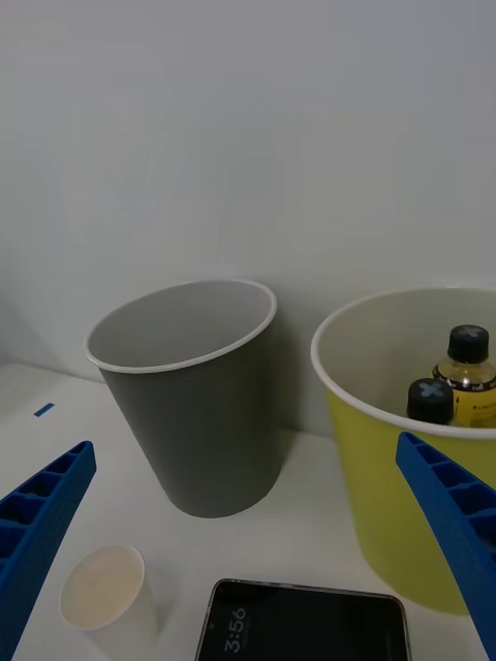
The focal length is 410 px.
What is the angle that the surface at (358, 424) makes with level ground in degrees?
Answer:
81
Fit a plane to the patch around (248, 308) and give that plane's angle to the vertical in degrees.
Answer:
19
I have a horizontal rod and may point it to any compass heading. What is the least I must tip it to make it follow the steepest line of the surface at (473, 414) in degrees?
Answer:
73
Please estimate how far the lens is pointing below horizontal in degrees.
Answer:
27
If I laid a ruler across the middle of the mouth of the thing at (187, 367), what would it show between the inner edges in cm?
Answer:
19.6
